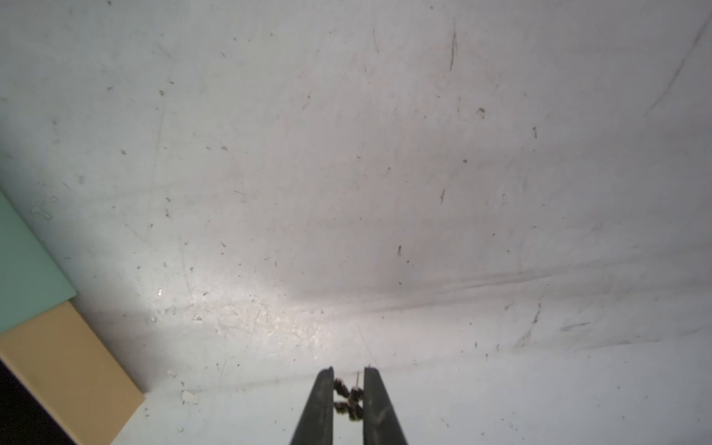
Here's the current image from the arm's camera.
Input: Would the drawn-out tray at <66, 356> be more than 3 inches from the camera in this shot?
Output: yes
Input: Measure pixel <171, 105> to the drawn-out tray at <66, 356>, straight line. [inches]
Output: 4.2 inches
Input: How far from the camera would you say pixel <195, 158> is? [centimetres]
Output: 11.9 centimetres
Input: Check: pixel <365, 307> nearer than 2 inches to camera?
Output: no
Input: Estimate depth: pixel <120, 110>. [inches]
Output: 4.5 inches
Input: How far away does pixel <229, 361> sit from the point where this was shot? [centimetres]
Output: 13.4 centimetres
